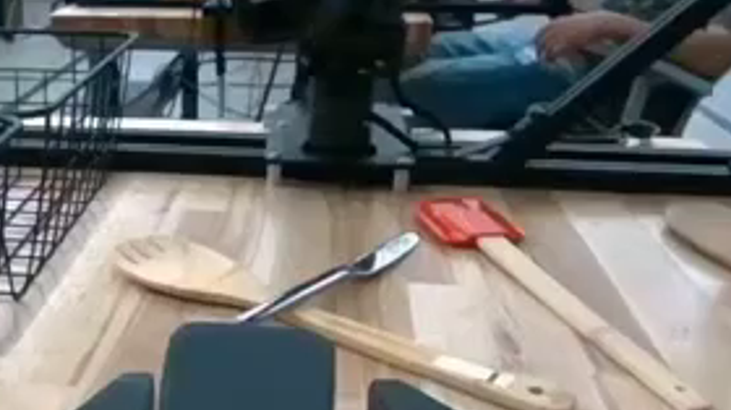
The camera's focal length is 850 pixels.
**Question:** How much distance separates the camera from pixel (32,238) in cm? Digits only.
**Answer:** 47.8

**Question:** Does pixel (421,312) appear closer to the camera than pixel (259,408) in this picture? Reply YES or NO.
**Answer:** NO

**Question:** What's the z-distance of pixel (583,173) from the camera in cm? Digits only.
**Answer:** 71.3

